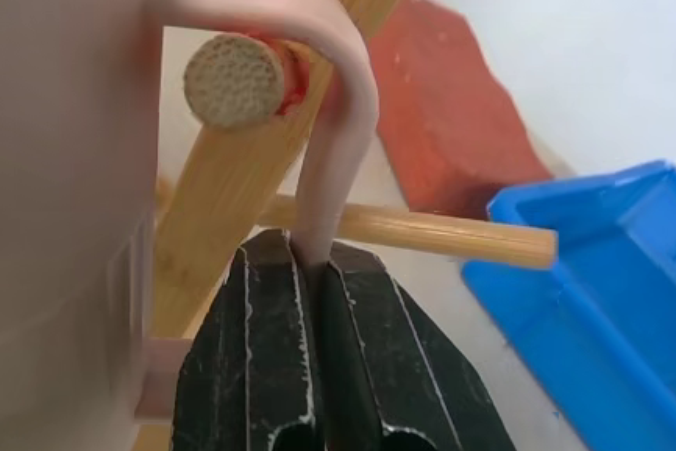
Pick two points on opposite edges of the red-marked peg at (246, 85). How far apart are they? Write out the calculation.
Physical size: about 1.1 cm
Edges: (246, 36), (246, 127)
Size in the image = 127 - 36 = 91 px
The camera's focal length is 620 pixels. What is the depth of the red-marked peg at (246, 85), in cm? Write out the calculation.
Depth = focal length * physical size / size in the image = 620 * 1.1 / 91 = 7.5 cm
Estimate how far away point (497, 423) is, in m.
0.060
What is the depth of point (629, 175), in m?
0.418
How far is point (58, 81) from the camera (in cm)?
6.7
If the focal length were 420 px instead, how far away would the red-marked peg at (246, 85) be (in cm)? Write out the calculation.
Depth = focal length * physical size / size in the image = 420 * 1.1 / 91 = 5.1 cm
